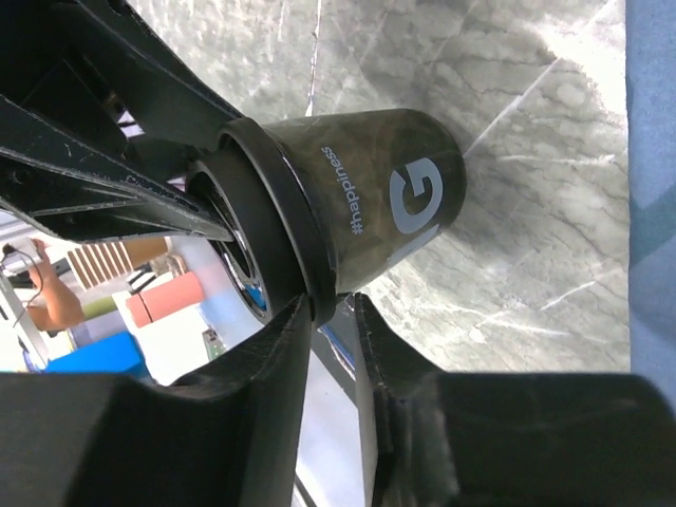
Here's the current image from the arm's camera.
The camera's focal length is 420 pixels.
To grasp the blue cloth at pixel (651, 18), the jaws have to slide right.
Along where the gripper points, the separation between its tips and the blue cloth at pixel (651, 18) is 4 cm.
